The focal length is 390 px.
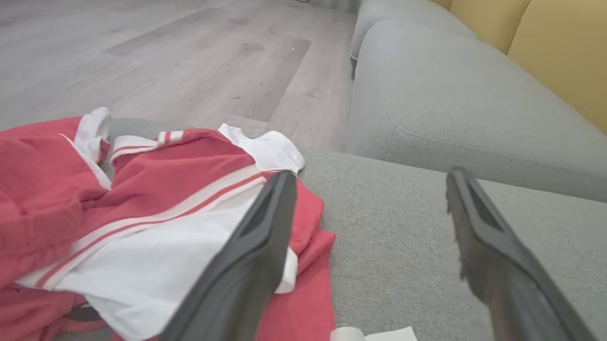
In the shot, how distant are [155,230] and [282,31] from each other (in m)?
2.407

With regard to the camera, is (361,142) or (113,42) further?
(113,42)

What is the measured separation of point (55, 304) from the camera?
0.701 feet

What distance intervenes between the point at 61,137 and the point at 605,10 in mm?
1284

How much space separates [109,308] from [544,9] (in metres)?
1.604

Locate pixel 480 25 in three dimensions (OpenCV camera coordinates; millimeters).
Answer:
(901, -746, 1844)

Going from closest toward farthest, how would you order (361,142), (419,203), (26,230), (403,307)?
(26,230)
(403,307)
(419,203)
(361,142)

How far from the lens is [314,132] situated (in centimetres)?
134.2

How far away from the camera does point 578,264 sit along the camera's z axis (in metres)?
0.327

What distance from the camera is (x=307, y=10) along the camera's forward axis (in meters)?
3.272

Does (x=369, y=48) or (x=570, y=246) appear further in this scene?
(x=369, y=48)

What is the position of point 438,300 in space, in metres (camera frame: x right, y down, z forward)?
(0.099, 0.095, 0.278)

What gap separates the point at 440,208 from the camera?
38.4 centimetres

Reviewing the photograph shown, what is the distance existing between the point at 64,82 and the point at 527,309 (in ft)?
5.122

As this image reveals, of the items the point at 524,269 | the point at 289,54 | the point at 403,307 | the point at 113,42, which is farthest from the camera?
the point at 289,54

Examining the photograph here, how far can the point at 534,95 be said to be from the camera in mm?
883

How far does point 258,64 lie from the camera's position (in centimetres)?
184.1

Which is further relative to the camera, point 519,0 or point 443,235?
point 519,0

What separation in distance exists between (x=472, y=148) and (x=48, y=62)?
1.490 metres

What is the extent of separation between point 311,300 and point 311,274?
2.3 centimetres

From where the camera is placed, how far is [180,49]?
1818mm

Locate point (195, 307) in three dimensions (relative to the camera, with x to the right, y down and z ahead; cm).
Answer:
(-1.8, 2.3, 7.0)

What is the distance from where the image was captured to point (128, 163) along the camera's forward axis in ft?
0.986
